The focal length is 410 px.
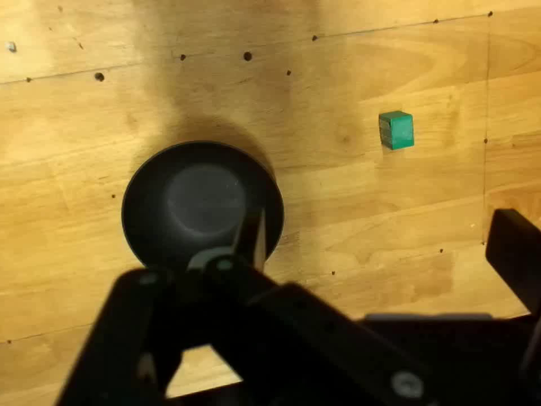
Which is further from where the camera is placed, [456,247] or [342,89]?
[456,247]

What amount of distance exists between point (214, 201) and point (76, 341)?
0.857 feet

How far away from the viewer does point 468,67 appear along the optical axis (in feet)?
1.591

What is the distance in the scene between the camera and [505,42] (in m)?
0.479

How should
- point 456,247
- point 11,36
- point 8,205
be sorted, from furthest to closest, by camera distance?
point 456,247, point 8,205, point 11,36

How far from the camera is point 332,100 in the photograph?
19.05 inches

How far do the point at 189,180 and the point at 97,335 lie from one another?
0.418m

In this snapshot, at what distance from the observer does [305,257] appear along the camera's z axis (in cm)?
54.2

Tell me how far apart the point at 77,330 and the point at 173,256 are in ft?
0.554

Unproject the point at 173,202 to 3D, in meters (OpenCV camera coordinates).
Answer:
(-0.115, 0.000, 0.506)

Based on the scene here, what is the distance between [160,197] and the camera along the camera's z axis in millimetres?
496

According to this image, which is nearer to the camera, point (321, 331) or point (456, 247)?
point (321, 331)

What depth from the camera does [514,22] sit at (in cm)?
47.4

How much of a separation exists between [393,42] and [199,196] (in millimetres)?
291

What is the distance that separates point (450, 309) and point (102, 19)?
0.577 metres

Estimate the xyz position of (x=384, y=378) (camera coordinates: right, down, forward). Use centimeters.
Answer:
(1.9, 2.9, 6.6)

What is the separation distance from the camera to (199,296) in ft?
0.366

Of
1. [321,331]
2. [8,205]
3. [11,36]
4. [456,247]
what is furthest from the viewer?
[456,247]

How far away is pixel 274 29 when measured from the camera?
459 mm

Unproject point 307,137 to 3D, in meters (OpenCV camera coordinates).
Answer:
(0.045, -0.079, 0.494)

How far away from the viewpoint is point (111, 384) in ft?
0.251

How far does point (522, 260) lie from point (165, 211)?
42.8 cm

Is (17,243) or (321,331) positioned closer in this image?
(321,331)
